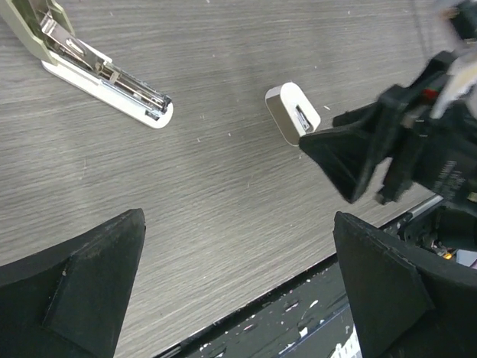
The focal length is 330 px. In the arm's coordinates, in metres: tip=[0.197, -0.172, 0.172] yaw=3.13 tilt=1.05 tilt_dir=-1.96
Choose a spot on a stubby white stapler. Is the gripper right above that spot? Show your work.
Stubby white stapler: at (28, 9)
Where the gripper would land: (139, 206)
Gap right in the image ≈ -0.084 m
Gap up in the image ≈ 0.113 m
Image right, in the arm's axes = (cos(yaw), sin(yaw)) = (cos(3.13), sin(3.13)) = (-1.000, 0.012)
Image up, in the arm's axes = (-sin(yaw), cos(yaw)) = (-0.012, -1.000)
Move = gap right × image right + gap up × image up = -0.084 × (-1.000, 0.012) + 0.113 × (-0.012, -1.000) = (0.083, -0.114) m
New position = tip + move = (0.197, -0.172) + (0.083, -0.114) = (0.280, -0.286) m
Distance to move = √(0.083² + (-0.114)²) = 0.141 m
Lined up (within 0.02 m)? 0.141 ≥ 0.02, so no
